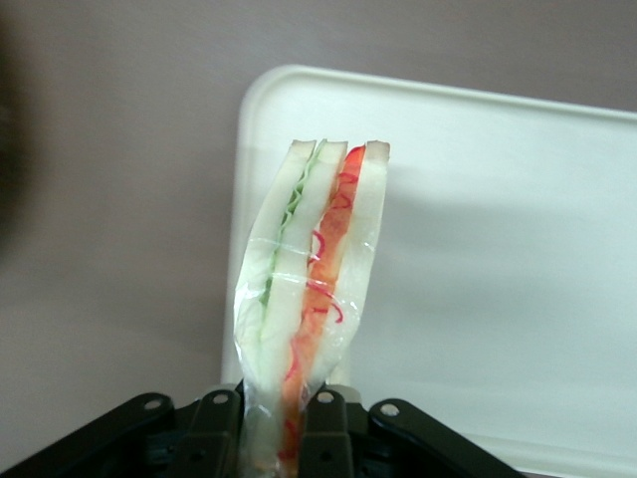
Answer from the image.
<question>Along the viewing direction, how far away is the point at (46, 228)? [centimetres]</question>
<answer>27.6cm</answer>
<question>Say which is more distant from the camera: the point at (541, 23) or the point at (55, 431).</question>
<answer>The point at (55, 431)</answer>
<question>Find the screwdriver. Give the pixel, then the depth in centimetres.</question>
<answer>Not found</answer>
<question>Locate a cream-beige rectangular plastic tray with one point.</question>
<answer>(498, 248)</answer>
